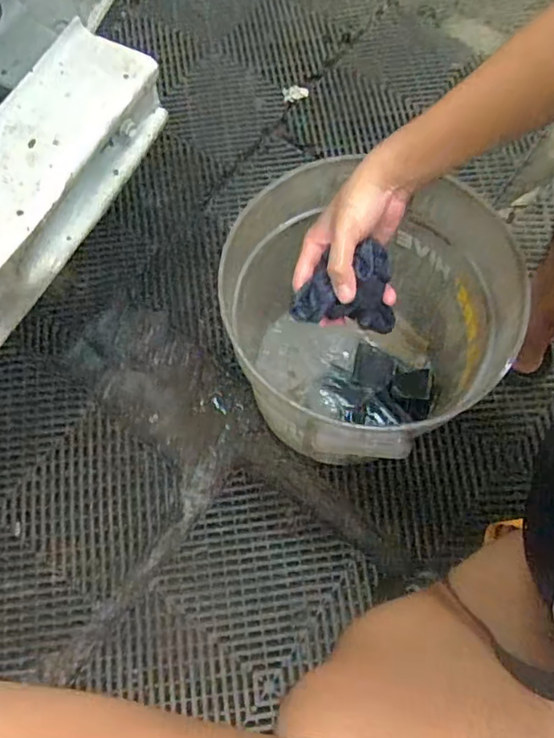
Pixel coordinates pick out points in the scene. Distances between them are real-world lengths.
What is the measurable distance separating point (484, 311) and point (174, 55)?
80.1 centimetres

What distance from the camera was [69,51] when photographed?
44.1 centimetres

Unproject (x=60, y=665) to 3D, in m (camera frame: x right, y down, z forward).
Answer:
(-0.276, 0.379, 0.711)

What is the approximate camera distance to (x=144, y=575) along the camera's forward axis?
0.738 metres

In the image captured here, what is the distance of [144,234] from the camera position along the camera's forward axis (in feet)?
3.055

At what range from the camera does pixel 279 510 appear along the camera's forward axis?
0.779m

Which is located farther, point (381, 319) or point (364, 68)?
point (364, 68)

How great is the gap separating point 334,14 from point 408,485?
917 mm

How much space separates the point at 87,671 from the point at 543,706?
22.03 inches

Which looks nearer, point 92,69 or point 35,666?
point 92,69

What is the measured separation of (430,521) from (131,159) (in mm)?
586

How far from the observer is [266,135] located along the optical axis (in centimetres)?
100.4

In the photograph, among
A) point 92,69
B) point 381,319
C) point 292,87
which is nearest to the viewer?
point 92,69

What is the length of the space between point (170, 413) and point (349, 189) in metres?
0.471

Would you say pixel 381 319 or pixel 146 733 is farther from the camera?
pixel 381 319

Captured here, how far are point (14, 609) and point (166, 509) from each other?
22.9 cm

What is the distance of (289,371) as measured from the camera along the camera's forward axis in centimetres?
81.3

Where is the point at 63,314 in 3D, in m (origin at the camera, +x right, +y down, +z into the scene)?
(-0.337, -0.086, 0.879)

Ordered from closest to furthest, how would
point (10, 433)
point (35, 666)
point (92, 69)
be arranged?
point (92, 69) → point (35, 666) → point (10, 433)

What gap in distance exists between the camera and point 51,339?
864mm

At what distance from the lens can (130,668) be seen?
0.714m

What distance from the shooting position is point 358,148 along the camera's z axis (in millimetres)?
1005

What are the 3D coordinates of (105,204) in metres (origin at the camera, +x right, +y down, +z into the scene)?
(-0.146, -0.140, 0.476)
